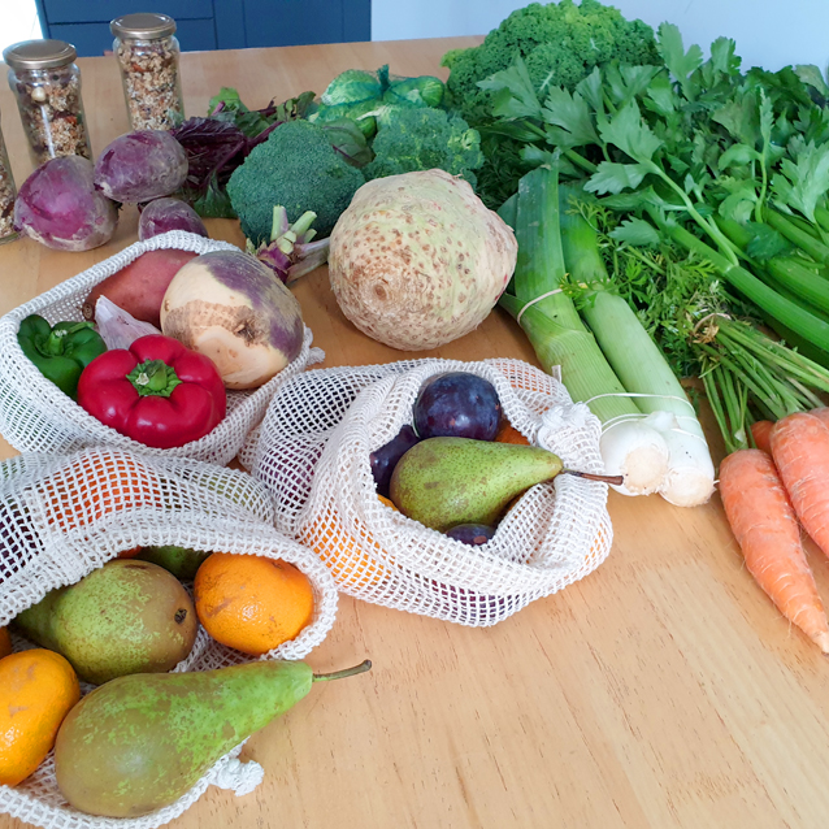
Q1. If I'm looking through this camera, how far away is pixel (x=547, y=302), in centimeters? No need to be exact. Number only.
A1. 74

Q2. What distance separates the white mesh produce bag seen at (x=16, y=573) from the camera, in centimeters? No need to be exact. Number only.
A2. 49

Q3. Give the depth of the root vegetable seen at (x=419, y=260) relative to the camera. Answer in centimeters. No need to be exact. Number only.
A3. 68

